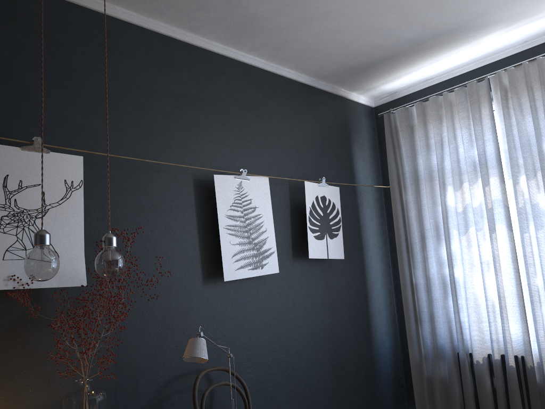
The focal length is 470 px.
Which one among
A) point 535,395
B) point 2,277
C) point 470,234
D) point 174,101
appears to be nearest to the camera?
point 2,277

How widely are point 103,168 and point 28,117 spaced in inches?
16.9

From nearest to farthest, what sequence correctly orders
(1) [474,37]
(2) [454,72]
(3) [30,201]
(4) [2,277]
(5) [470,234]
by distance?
(4) [2,277] → (3) [30,201] → (1) [474,37] → (5) [470,234] → (2) [454,72]

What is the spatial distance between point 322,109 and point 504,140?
4.62 ft

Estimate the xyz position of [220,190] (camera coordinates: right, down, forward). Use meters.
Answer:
(-0.33, -0.13, 2.93)

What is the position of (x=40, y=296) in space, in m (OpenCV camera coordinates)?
(-1.09, 0.40, 2.21)

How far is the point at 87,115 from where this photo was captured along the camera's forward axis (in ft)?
8.26

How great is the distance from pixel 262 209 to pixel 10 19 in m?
1.74

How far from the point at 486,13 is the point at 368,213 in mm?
1782

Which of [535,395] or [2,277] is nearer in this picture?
[2,277]

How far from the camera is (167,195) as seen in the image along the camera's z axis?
109 inches

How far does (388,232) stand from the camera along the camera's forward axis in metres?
4.29

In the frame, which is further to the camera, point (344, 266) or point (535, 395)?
point (344, 266)

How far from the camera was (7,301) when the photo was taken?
6.94 feet

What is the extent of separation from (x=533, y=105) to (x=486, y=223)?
0.90m

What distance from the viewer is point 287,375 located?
3191 millimetres

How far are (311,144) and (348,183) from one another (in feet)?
1.70

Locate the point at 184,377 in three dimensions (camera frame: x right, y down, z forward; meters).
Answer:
(-0.49, 0.93, 2.66)

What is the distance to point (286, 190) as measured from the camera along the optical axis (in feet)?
11.4

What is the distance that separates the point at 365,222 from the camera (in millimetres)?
4099

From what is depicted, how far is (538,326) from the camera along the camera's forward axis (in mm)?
3156

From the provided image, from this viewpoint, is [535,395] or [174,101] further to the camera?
[535,395]

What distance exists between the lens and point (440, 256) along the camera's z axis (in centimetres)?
374
